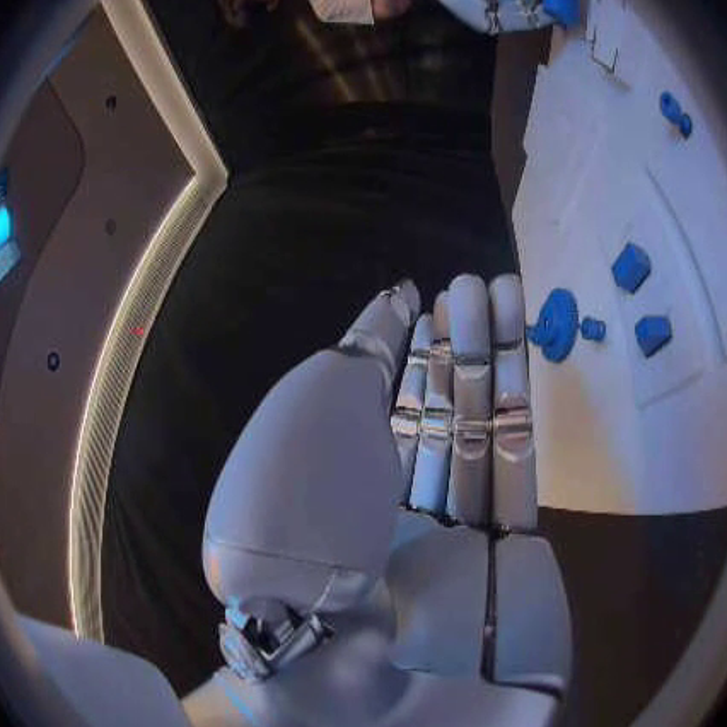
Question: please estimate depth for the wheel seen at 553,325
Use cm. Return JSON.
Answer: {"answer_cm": 17}

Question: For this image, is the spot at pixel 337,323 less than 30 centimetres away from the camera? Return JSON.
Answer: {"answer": false}

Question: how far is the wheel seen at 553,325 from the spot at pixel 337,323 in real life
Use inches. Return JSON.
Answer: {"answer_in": 23}

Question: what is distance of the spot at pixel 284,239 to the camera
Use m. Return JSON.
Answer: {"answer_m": 0.89}

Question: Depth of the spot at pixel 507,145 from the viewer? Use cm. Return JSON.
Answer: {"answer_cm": 31}

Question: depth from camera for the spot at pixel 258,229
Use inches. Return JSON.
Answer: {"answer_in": 38}

